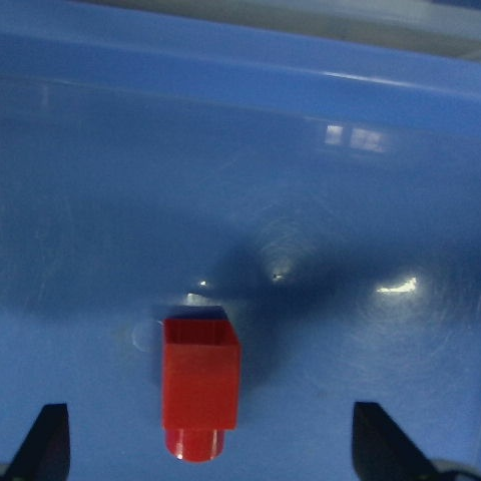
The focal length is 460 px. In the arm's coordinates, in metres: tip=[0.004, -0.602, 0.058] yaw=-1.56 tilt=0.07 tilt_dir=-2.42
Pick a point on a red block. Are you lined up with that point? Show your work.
Red block: at (201, 350)
Going straight down, the gripper lands at: (203, 370)
Offset right in the image ≈ -0.001 m
Offset up in the image ≈ 0.009 m
Image right, in the arm's axes = (cos(yaw), sin(yaw)) = (cos(-1.56), sin(-1.56)) = (0.011, -1.000)
Image up, in the arm's axes = (-sin(yaw), cos(yaw)) = (1.000, 0.011)
Move = offset right × image right + offset up × image up = -0.001 × (0.011, -1.000) + 0.009 × (1.000, 0.011) = (0.009, 0.001) m
Target = tip + move = (0.004, -0.602) + (0.009, 0.001) = (0.013, -0.601) m
Distance to move = √(0.009² + 0.001²) = 0.009 m
Lined up (within 0.02 m)? 0.009 < 0.02, so yes
